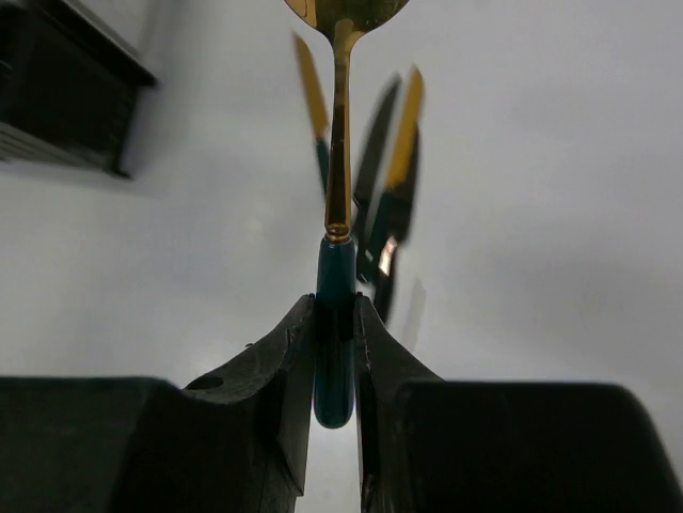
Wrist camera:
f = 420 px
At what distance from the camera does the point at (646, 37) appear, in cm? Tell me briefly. The camera sees the point at (646, 37) at a depth of 33 cm.
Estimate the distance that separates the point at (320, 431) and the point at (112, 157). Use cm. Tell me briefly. Measured point to point, the point at (320, 431) and the point at (112, 157) are 33 cm apart.
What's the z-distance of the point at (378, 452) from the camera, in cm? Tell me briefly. From the viewpoint of this photo, the point at (378, 452) is 5 cm away.
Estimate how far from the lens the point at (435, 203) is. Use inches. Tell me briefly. Seen from the camera, the point at (435, 203) lies at a depth of 14 in.
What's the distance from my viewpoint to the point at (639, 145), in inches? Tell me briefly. The estimated depth of the point at (639, 145) from the camera is 13 in.
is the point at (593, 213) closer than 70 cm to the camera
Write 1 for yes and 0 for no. 1
